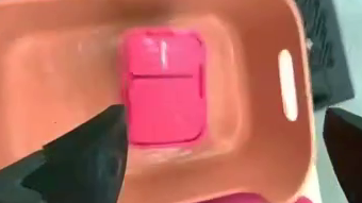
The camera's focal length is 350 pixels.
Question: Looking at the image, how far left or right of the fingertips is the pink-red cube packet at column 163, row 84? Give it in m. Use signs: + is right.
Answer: -0.029

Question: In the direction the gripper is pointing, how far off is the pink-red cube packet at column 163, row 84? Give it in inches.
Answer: 2.9

